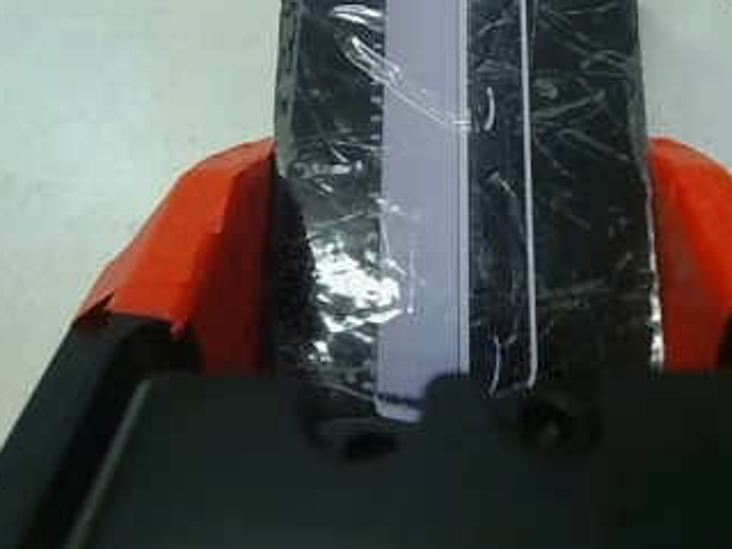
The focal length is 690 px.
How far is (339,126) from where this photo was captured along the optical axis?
0.116 meters

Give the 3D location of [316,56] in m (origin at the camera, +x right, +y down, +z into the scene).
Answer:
(-0.009, -0.038, 0.120)

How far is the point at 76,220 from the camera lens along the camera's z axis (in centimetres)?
12.5

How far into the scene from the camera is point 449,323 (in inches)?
4.18

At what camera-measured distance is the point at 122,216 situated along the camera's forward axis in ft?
0.415

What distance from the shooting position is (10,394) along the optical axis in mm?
112

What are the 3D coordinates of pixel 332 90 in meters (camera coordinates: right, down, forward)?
(-0.006, -0.032, 0.118)

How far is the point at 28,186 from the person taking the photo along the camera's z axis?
0.128 metres

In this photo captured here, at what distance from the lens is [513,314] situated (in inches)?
4.12

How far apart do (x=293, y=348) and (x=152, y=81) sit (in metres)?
0.066

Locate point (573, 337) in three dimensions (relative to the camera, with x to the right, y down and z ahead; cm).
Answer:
(3.1, 1.0, 10.3)

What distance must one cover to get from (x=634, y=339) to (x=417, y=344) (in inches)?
1.31

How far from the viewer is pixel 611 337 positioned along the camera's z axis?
0.334 ft

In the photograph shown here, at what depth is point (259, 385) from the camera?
0.063 metres
